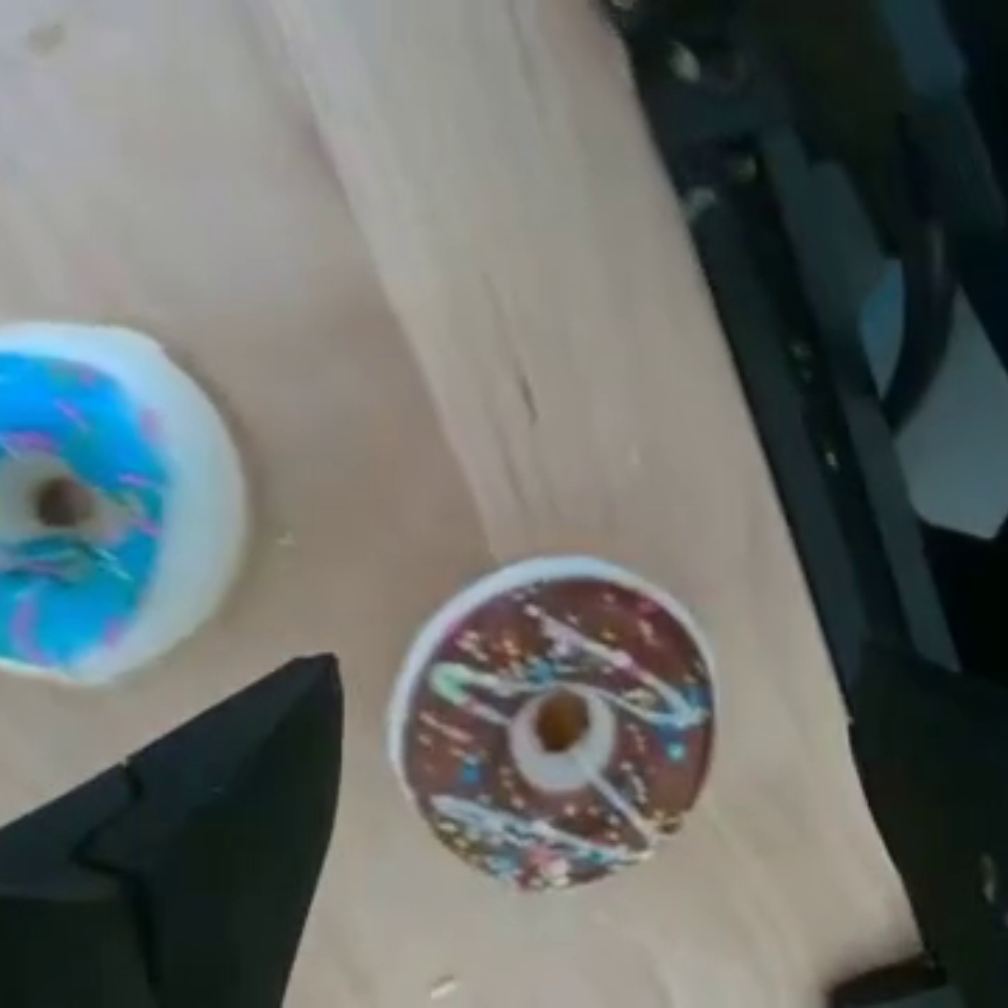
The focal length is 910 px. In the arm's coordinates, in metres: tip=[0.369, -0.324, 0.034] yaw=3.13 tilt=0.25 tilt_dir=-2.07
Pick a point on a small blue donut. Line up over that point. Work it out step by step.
Small blue donut: pixel (26, 505)
Going straight down, the gripper lands at: (567, 639)
Gap right in the image ≈ -0.073 m
Gap up in the image ≈ 0.018 m
Image right, in the arm's axes = (cos(yaw), sin(yaw)) = (cos(3.13), sin(3.13)) = (-1.000, 0.012)
Image up, in the arm's axes = (-sin(yaw), cos(yaw)) = (-0.012, -1.000)
Move = gap right * image right + gap up * image up = -0.073 * (-1.000, 0.012) + 0.018 * (-0.012, -1.000) = (0.073, -0.019) m
New position = tip + move = (0.369, -0.324) + (0.073, -0.019) = (0.442, -0.343) m
Distance to move = sqrt(0.073^2 + (-0.019)^2) = 0.075 m
Lined up before moving (within 0.02 m)? 0.075 >= 0.02, so no
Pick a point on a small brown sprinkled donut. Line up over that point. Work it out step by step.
Small brown sprinkled donut: pixel (555, 732)
Going straight down, the gripper lands at: (567, 639)
Gap right in the image ≈ -0.002 m
Gap up in the image ≈ -0.014 m
Image right, in the arm's axes = (cos(yaw), sin(yaw)) = (cos(3.13), sin(3.13)) = (-1.000, 0.012)
Image up, in the arm's axes = (-sin(yaw), cos(yaw)) = (-0.012, -1.000)
Move = gap right * image right + gap up * image up = -0.002 * (-1.000, 0.012) + (-0.014) * (-0.012, -1.000) = (0.002, 0.014) m
New position = tip + move = (0.369, -0.324) + (0.002, 0.014) = (0.371, -0.310) m
Distance to move = sqrt(0.002^2 + 0.014^2) = 0.014 m
Lined up before moving (within 0.02 m)? 0.014 < 0.02, so yes
